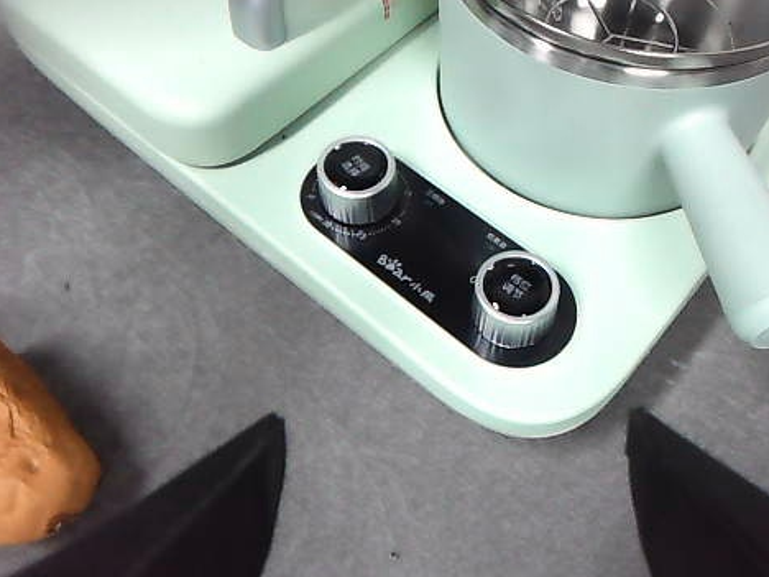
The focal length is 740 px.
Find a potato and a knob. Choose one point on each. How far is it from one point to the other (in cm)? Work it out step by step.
Potato: pixel (5, 459), depth ≈ 27.4 cm
Knob: pixel (516, 285), depth ≈ 28.4 cm
Gap in the image plane ≈ 19.9 cm
Depth gap = 28.4 − 27.4 = 1.0 cm
Distance = √(gap in the image plane² + depth gap²) = √(19.9² + 1.0²) = 19.9 cm
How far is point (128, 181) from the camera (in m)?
0.40
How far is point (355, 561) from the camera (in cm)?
30.1
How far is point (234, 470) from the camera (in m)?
0.10
